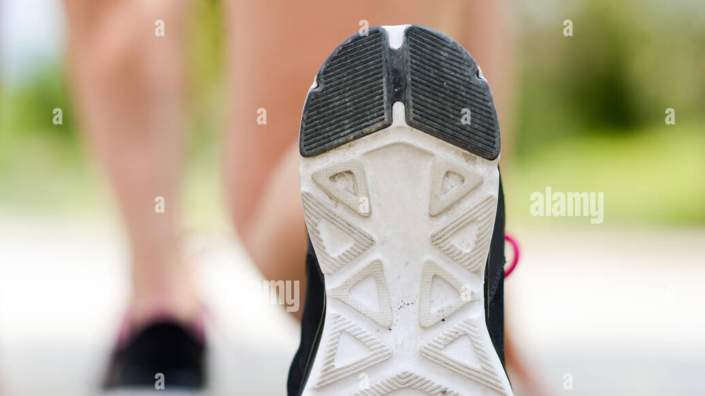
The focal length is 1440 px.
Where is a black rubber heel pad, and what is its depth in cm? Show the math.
Position in the image: (449, 94)
Endpoints: (410, 26), (488, 159)
Span in pixels = sqrt((488 - 410)^2 + (159 - 26)^2) = 154 px
True span: about 5.5 cm
Distance from the camera = focal length * true span / span in pixels = 1440 * 5.5 / 154 = 51.4 cm
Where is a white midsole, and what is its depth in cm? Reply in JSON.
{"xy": [405, 335], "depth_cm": 52.5}
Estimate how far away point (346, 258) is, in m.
0.529
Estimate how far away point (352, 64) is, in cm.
51.9
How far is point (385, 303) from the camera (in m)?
0.526
